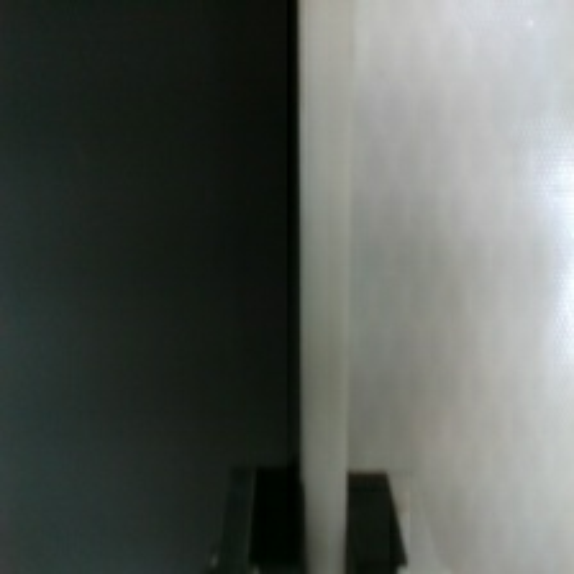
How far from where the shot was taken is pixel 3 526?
0.450ft

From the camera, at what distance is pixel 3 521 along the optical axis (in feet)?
0.449
